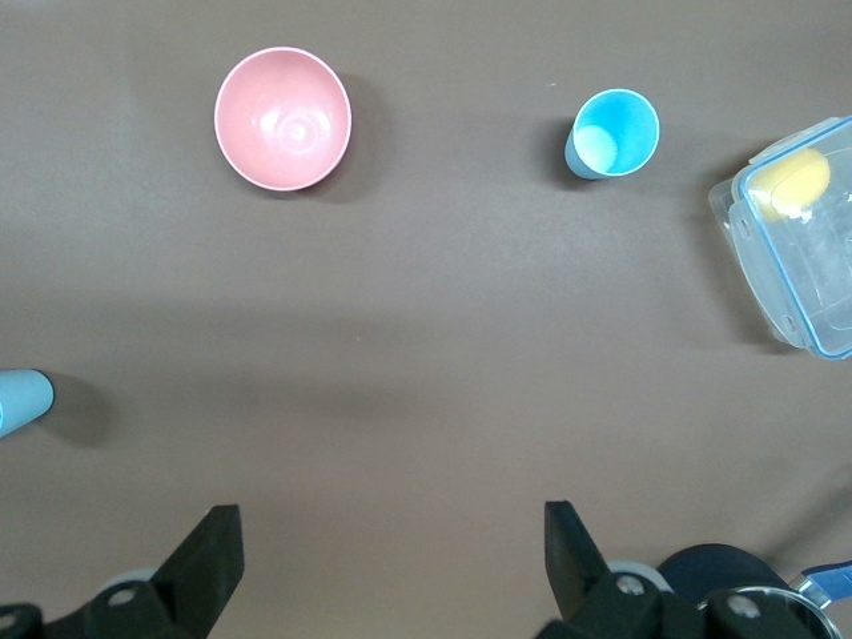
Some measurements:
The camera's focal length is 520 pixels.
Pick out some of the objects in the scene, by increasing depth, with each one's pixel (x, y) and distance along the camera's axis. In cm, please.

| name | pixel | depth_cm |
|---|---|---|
| yellow object | [788, 187] | 47.3 |
| clear plastic container | [786, 216] | 47.9 |
| blue cup | [615, 133] | 51.8 |
| pink bowl | [282, 117] | 52.9 |
| blue cup | [25, 394] | 54.3 |

